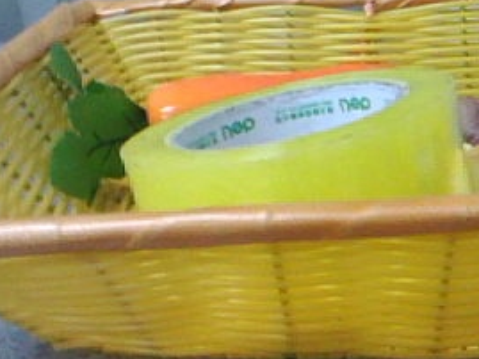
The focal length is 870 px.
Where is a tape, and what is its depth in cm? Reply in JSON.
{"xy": [296, 141], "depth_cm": 24.8}
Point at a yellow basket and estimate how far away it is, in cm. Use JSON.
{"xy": [316, 281], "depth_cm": 23.1}
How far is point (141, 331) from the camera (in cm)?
25.2
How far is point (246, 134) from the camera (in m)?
0.328
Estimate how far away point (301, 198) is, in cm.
24.4
